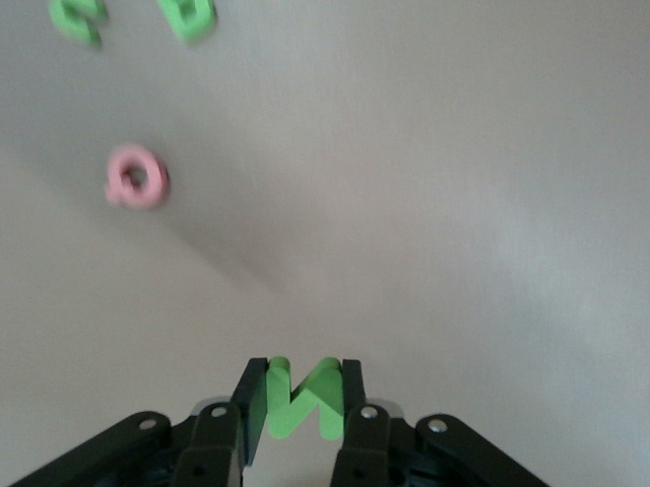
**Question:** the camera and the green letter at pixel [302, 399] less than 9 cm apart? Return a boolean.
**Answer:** false

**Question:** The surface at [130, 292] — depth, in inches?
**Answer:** 10.2 in

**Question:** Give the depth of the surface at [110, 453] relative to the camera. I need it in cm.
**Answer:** 9.7 cm

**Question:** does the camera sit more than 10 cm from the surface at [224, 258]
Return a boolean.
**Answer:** true

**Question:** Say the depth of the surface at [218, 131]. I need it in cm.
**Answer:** 22.8 cm

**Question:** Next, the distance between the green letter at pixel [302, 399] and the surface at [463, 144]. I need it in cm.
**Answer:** 16.0 cm

